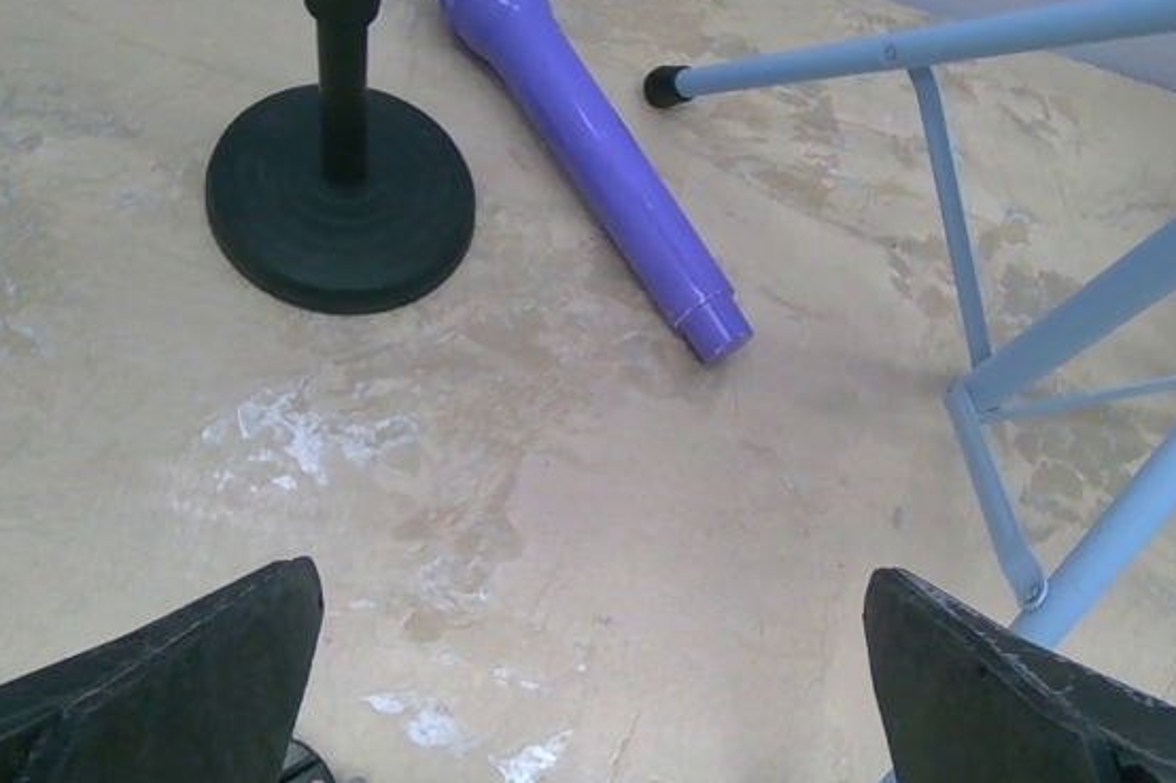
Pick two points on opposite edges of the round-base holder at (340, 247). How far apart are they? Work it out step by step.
Physical size: about 10.6 cm
Opposite edges: (206, 199), (474, 199)
Size in pixels = 474 - 206 = 268 px
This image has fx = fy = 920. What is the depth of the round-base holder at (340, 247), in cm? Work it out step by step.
Distance = focal length * physical size / size in pixels = 920 * 10.6 / 268 = 36.4 cm
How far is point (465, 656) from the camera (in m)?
0.336
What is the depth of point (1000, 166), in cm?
51.7
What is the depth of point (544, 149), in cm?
43.4
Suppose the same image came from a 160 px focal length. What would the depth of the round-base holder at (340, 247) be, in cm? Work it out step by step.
Distance = focal length * physical size / size in pixels = 160 * 10.6 / 268 = 6.3 cm
